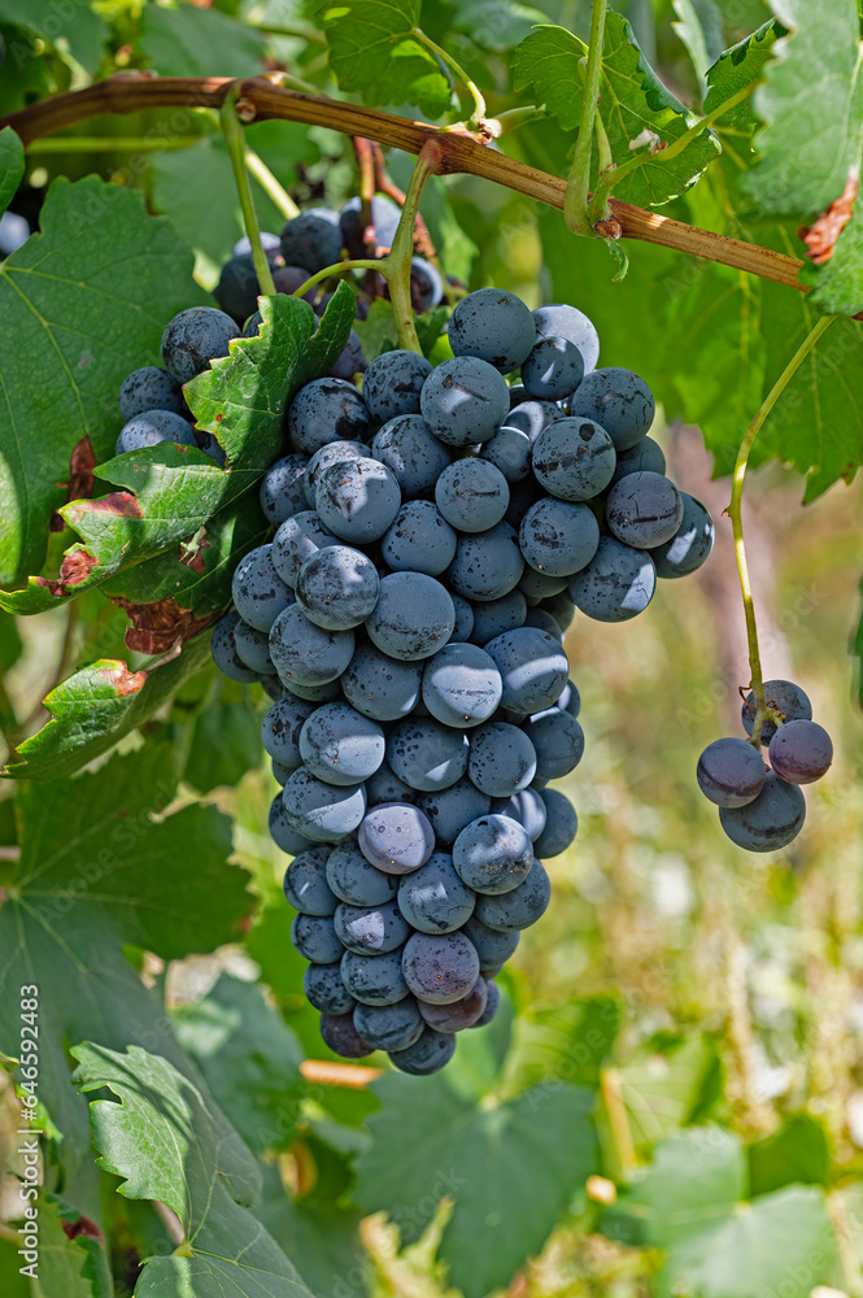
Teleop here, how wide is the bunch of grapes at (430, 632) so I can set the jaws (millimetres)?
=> 91
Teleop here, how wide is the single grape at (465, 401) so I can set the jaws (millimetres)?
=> 16
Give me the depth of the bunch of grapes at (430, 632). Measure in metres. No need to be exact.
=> 0.26
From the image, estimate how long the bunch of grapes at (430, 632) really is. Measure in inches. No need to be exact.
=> 6
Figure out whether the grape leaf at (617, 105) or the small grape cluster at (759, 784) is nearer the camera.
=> small grape cluster
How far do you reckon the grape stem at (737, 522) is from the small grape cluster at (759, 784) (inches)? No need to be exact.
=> 2
